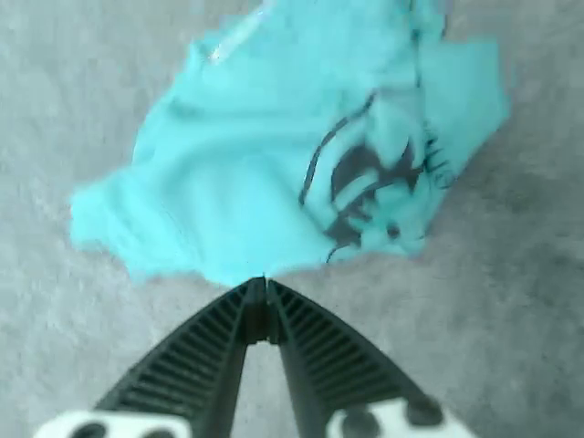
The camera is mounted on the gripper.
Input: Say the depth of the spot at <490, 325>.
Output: about 25.5 cm
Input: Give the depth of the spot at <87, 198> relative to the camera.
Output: about 26.5 cm
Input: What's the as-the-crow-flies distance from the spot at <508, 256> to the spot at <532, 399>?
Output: about 8.9 cm
